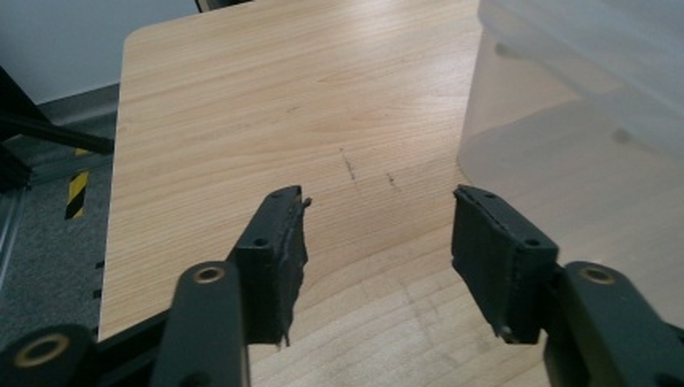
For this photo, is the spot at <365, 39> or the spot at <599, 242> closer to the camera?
The spot at <599, 242> is in front.
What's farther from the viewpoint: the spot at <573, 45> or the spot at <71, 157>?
The spot at <71, 157> is the more distant one.
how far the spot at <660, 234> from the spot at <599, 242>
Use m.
Around 0.025 m, point to point.
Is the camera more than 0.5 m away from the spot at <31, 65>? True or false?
True.
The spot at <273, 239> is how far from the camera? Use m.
Maybe 0.075 m.
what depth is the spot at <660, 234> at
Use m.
It's roughly 0.116 m from the lens.
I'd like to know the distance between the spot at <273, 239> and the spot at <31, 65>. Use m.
Approximately 1.516 m.
